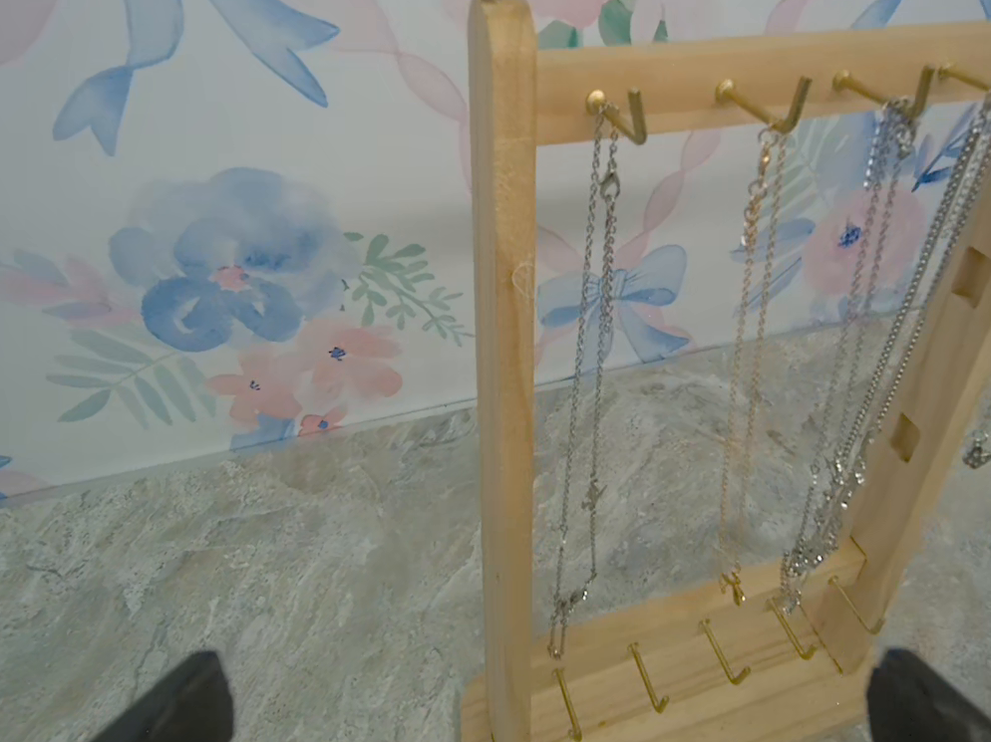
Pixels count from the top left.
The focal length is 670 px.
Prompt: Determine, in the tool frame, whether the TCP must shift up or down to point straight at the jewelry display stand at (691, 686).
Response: down

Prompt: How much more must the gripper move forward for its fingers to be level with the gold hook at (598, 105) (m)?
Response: roughly 0.121 m

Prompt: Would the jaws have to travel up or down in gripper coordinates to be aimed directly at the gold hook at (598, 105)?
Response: up

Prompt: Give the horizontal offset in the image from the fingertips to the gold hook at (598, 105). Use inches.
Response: 0.5 in to the right

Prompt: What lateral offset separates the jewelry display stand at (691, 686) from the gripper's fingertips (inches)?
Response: 3.2 in to the right

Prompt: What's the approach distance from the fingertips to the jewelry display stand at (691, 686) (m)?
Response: roughly 0.190 m

